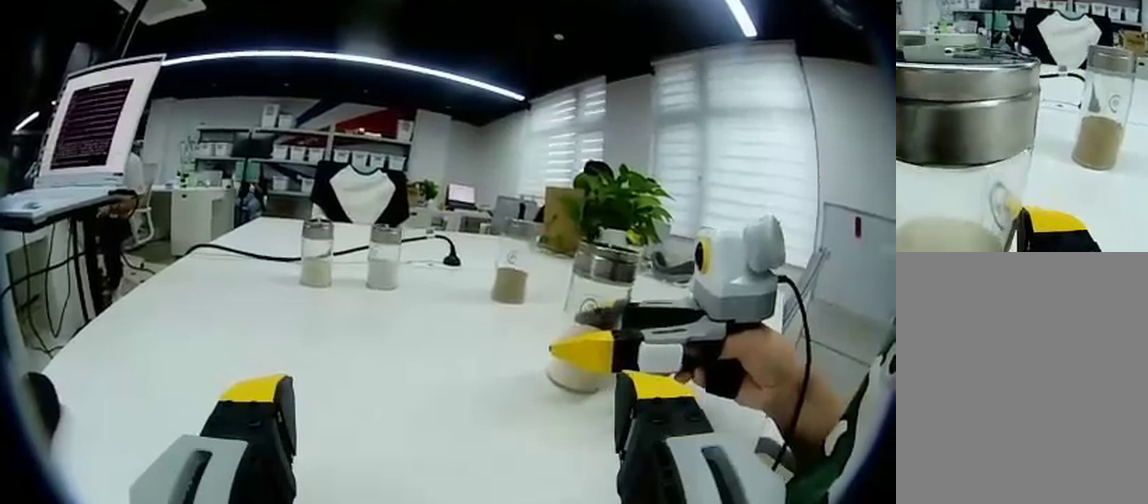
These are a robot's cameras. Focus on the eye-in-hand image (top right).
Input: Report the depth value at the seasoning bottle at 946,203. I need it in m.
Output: 0.061 metres
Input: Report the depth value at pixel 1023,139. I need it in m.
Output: 0.071 metres
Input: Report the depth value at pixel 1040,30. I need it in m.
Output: 1.184 metres
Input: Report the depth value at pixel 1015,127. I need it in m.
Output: 0.065 metres
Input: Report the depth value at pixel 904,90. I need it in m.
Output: 0.051 metres
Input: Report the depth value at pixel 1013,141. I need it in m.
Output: 0.066 metres
